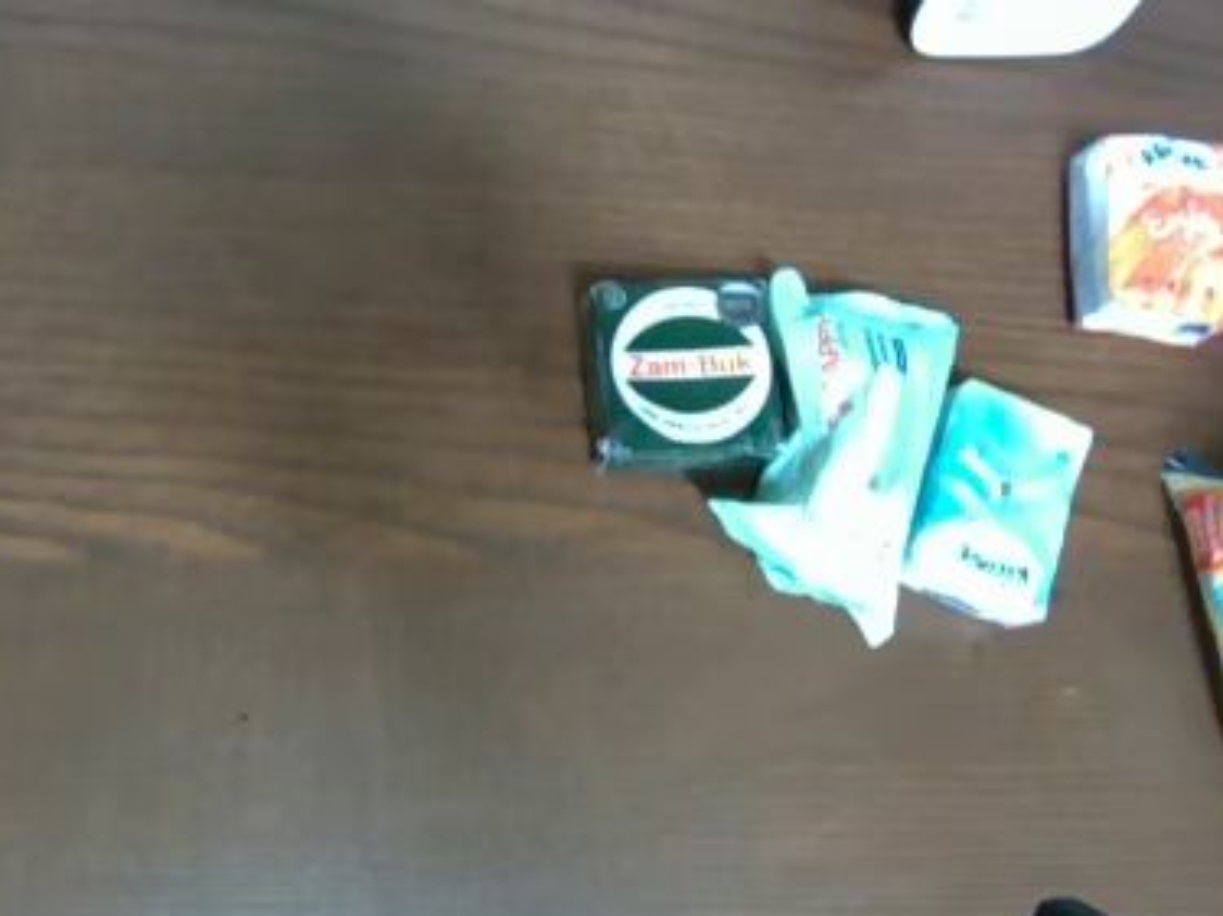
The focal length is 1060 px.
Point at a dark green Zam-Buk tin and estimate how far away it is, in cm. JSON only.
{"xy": [689, 405], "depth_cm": 36.0}
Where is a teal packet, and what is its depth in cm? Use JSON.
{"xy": [1009, 467], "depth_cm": 36.3}
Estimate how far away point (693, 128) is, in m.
0.41
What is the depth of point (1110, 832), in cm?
37.7
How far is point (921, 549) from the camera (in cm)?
35.6
